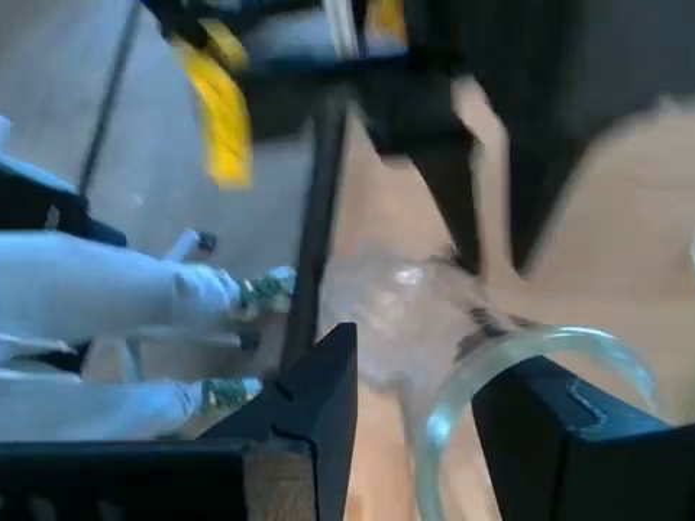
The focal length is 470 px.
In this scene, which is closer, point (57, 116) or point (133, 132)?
point (133, 132)

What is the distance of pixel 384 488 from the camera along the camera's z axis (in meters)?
0.229

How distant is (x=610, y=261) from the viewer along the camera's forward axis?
217 millimetres

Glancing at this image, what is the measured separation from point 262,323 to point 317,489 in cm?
135.8

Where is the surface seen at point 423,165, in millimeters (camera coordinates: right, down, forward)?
(24, -30, 150)

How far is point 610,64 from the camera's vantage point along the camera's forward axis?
0.283 ft

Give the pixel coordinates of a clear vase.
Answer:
[532, 348]

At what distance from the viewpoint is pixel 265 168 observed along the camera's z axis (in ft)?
5.233

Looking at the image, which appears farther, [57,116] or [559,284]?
[57,116]

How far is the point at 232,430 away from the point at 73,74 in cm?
261.1

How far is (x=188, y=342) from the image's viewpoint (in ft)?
4.788

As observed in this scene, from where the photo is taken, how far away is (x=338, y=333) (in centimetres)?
9.7

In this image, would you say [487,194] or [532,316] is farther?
[487,194]

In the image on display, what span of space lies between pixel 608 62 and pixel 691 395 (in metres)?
0.169

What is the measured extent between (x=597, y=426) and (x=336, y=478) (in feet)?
0.130

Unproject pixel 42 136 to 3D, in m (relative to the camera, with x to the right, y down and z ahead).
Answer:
(-1.354, -0.551, 2.126)

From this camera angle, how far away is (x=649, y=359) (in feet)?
0.657

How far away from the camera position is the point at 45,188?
38.80 inches
